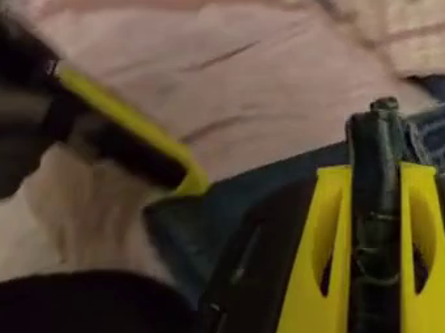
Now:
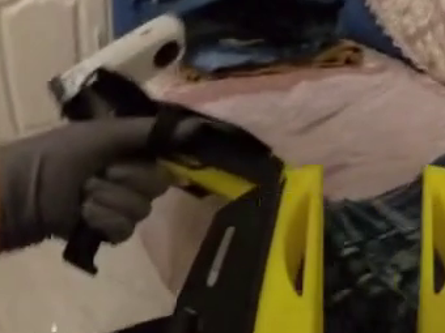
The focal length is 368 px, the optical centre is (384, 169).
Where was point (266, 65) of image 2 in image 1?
out of view
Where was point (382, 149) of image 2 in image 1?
[279, 106]
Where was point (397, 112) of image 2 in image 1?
[303, 64]
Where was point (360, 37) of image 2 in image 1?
out of view
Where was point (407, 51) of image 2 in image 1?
out of view
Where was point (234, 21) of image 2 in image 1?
out of view
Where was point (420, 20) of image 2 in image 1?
out of view
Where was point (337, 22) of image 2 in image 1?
out of view
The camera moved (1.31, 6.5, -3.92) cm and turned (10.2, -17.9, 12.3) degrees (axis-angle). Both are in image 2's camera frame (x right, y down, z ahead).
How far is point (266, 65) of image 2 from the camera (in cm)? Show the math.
Match in image 1: out of view, so can't triangulate
Estimated depth ≈ 103.2 cm
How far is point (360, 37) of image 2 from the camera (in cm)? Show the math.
Match in image 1: out of view, so can't triangulate
Estimated depth ≈ 137.8 cm
